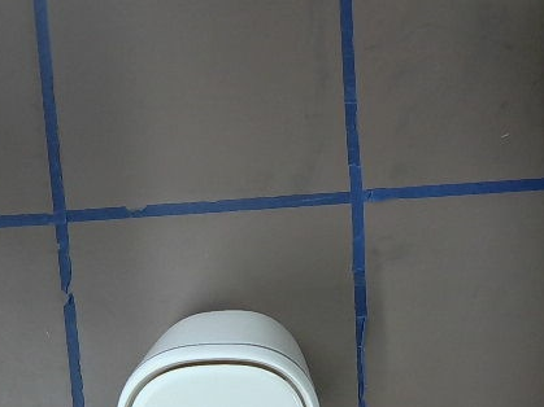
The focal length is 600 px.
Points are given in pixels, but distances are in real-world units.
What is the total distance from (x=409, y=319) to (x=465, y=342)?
0.053 meters

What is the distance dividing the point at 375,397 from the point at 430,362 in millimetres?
56

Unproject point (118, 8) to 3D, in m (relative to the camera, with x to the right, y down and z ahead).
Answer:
(-0.120, -0.153, 0.479)

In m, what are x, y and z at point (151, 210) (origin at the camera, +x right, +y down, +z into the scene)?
(-0.099, 0.006, 0.494)

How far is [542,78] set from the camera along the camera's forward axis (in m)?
0.490

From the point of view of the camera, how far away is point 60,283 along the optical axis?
0.497m

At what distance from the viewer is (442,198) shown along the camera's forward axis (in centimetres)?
49.7

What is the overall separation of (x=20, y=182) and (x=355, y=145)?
0.273 m

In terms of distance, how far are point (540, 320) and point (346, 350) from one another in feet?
0.554

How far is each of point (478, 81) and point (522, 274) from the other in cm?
16.6

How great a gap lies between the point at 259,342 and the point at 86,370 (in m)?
0.189

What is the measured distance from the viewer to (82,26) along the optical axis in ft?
1.574

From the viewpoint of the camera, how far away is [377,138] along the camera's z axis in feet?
1.614

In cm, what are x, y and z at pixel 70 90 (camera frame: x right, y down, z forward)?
(-16.0, -9.0, 48.3)

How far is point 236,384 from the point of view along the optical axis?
0.367 metres

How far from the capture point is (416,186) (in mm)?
496

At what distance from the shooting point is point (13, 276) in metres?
0.495

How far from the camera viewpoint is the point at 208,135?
0.489 meters
